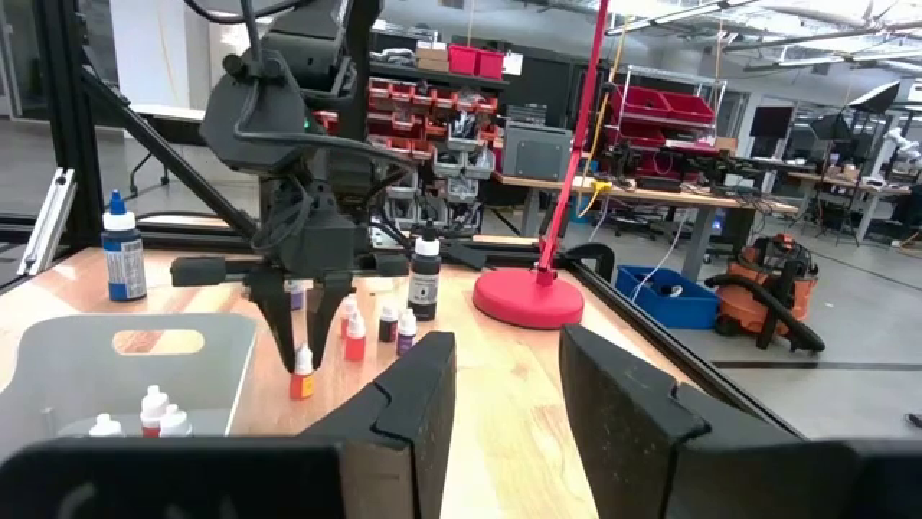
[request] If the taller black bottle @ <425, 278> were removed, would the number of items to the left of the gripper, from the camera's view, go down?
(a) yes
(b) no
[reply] (a) yes
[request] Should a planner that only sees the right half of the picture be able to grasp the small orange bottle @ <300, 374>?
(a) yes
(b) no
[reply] (b) no
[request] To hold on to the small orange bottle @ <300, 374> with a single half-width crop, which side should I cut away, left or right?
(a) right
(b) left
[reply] (a) right
